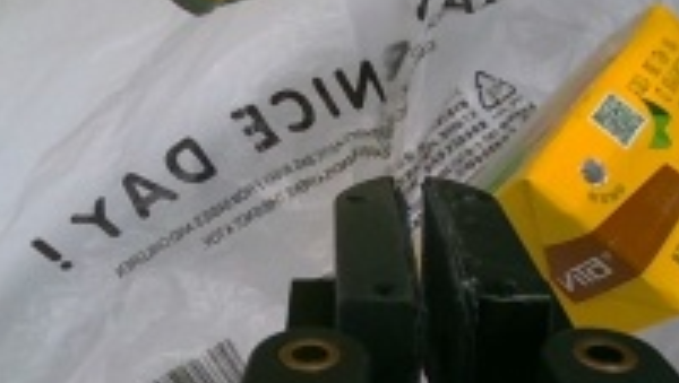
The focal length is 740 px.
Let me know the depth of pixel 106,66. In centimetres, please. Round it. Roughly 24 centimetres.
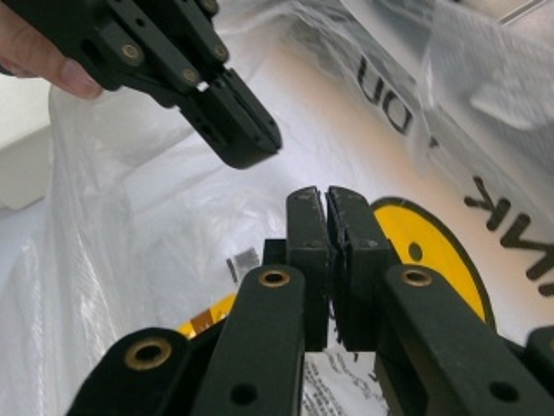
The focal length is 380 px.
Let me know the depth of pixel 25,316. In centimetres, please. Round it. Roughly 33 centimetres.
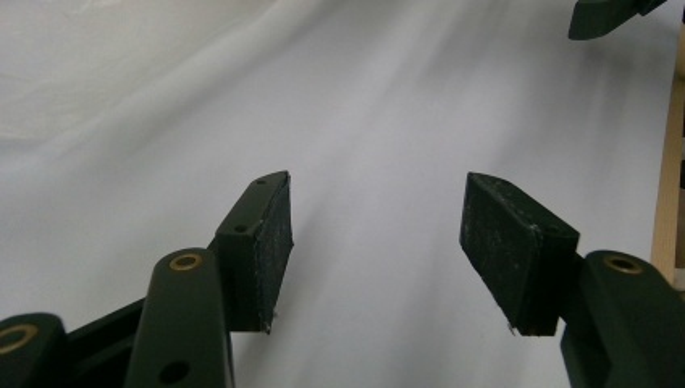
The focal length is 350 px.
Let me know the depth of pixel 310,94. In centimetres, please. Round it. Roughly 17 centimetres.
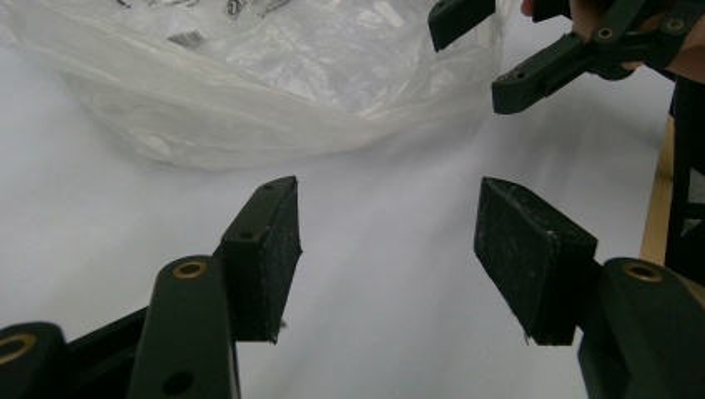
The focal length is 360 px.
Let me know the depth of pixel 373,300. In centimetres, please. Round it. Roughly 19 centimetres.
